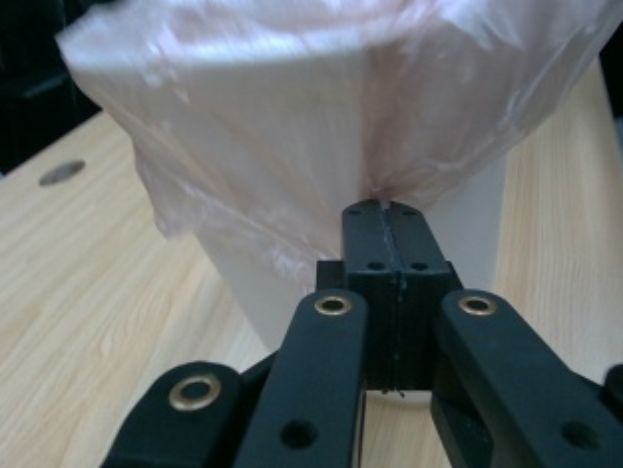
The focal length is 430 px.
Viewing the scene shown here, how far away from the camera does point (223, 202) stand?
0.511 feet

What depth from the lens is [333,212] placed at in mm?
141

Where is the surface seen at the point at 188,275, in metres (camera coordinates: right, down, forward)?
(-0.081, 0.027, 0.291)

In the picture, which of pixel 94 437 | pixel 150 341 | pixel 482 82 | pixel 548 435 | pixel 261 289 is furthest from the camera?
pixel 150 341

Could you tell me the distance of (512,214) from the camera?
0.843 ft

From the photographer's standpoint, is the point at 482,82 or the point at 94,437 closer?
the point at 482,82

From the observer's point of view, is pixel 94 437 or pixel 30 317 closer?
pixel 94 437

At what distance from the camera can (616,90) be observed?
3.422 ft

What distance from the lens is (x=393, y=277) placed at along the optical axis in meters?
0.083

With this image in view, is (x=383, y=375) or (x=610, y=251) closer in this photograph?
(x=383, y=375)

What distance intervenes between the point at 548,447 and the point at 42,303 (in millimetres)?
336

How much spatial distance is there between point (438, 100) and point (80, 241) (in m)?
0.329

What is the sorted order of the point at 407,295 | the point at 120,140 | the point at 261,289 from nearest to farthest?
the point at 407,295 < the point at 261,289 < the point at 120,140

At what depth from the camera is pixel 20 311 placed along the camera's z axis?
12.12 inches

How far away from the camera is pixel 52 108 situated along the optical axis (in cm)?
214.0

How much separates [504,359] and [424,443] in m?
0.130

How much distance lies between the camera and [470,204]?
15.0 cm

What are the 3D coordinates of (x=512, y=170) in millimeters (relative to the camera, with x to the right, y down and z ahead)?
(140, -44, 289)

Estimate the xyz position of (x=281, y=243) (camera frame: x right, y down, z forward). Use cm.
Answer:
(-1.1, 0.4, 16.2)

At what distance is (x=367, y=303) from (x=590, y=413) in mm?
37

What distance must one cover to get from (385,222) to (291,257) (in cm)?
6.2

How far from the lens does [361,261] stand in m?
0.087

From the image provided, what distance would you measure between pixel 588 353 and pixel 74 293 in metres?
0.311
